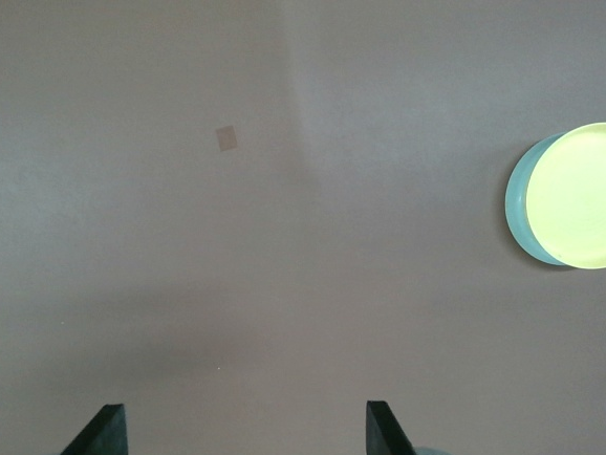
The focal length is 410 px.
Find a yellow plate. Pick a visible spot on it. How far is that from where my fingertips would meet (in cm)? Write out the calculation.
Where the fingertips would meet: pixel (248, 409), depth ≈ 16.4 cm
Yellow plate: pixel (572, 197), depth ≈ 53.7 cm
Forward = object depth - fingertip depth = 53.7 - 16.4 = 37.3 cm
Right of the fingertips ≈ 41.0 cm
Down from the fingertips ≈ -14.0 cm
Distance = √(forward² + right² + down²) = √(37.3² + 41.0² + (-14.0)²) = 57.2 cm
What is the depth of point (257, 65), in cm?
52.2
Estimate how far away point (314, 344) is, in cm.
57.4
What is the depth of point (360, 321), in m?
0.569
